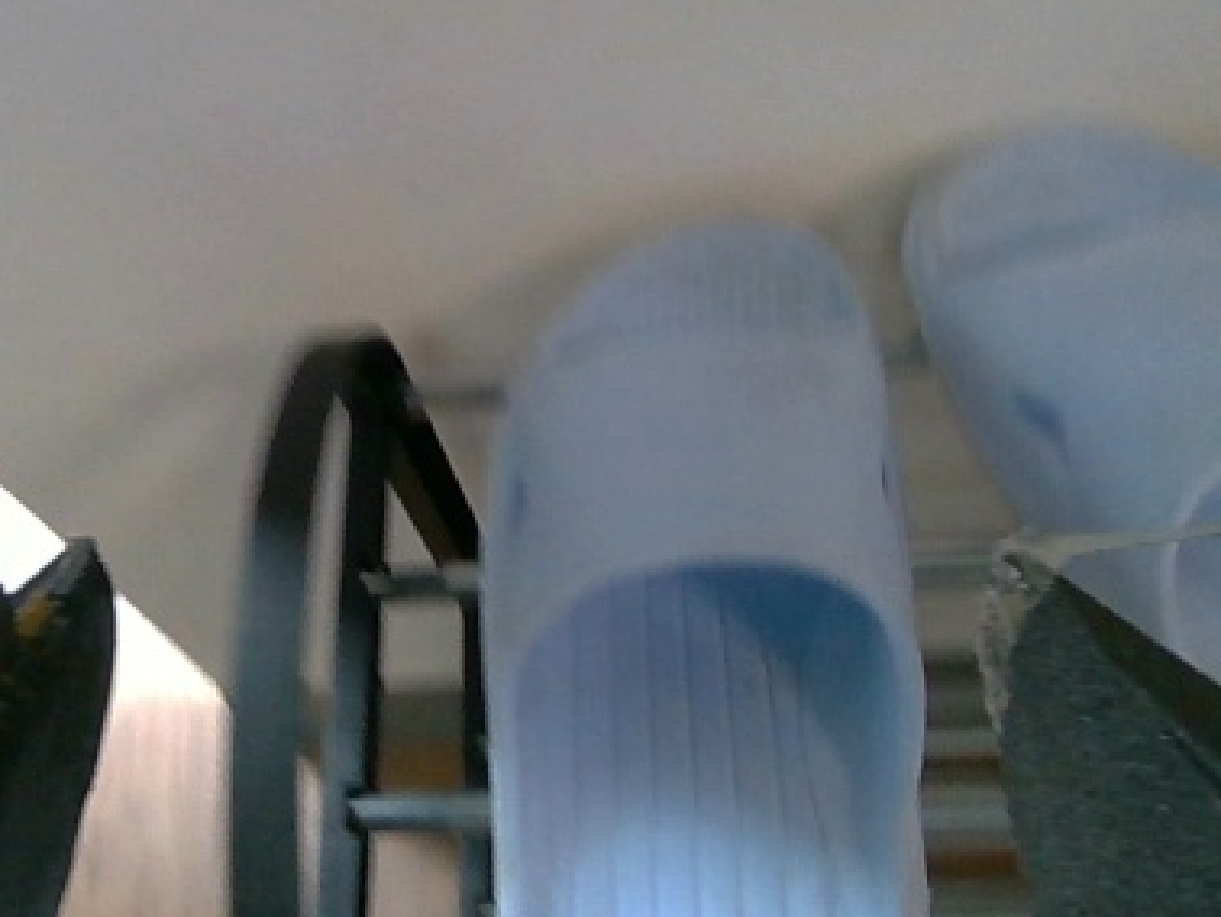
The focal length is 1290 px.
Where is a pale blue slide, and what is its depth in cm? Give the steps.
Position in the image: (705, 686)
Edge pixels: (487, 663), (916, 641)
Apparent size = sqrt((916 - 487)**2 + (663 - 641)**2) = 430 px
Real size ~ 8.3 cm
Distance = focal length * real size / apparent size = 1290 * 8.3 / 430 = 24.9 cm
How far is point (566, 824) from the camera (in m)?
0.261
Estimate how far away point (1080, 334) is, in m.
0.265
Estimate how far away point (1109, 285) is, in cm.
26.7
